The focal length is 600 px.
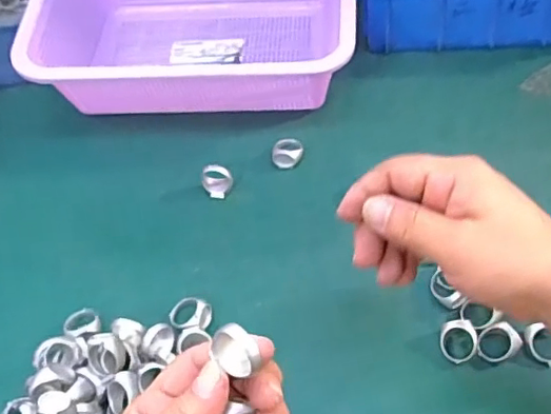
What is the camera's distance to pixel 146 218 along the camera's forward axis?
18.92 inches

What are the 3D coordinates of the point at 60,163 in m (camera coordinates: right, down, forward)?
(-0.175, -0.033, 0.522)

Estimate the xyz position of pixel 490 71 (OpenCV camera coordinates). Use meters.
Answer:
(0.192, -0.118, 0.527)

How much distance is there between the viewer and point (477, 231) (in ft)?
0.865

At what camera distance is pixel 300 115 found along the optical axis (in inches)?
20.56

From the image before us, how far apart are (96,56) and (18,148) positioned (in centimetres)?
11.8

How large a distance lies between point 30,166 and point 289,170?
217 mm

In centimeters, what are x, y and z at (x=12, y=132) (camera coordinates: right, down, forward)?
(-22.5, -6.1, 55.4)

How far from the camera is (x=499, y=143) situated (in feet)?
1.557

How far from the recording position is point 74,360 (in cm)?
38.4

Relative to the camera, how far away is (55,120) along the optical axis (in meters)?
0.555

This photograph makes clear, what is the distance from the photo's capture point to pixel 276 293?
42.7cm

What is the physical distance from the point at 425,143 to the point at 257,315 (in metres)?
0.197

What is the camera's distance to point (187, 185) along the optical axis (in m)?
0.495

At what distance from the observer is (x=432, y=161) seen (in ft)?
0.952
